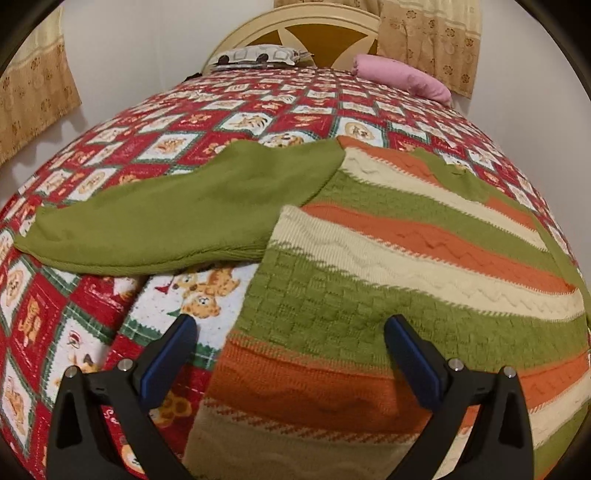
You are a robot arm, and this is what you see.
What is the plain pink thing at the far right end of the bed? It is a pillow.
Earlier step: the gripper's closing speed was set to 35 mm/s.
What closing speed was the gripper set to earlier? 35 mm/s
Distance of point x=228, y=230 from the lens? Around 0.145 meters.
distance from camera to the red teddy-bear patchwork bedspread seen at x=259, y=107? Around 0.371 meters.
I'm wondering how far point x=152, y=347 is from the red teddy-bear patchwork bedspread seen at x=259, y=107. Around 0.436 meters.
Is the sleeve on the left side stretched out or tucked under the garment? The left sleeve is stretched out to the side across the bed.
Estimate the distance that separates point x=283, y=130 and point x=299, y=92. Around 0.329 meters.
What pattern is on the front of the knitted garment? It has wide horizontal stripes in green, orange and cream.
